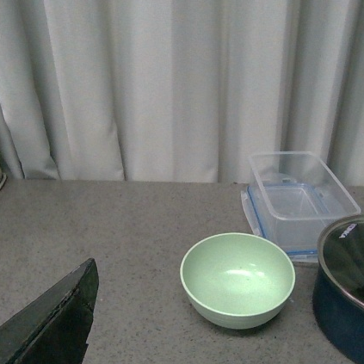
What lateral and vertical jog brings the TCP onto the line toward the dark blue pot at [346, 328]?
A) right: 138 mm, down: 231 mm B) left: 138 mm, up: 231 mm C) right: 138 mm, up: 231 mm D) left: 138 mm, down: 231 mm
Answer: A
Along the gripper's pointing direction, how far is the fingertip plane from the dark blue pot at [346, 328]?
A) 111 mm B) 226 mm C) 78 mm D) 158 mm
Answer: D
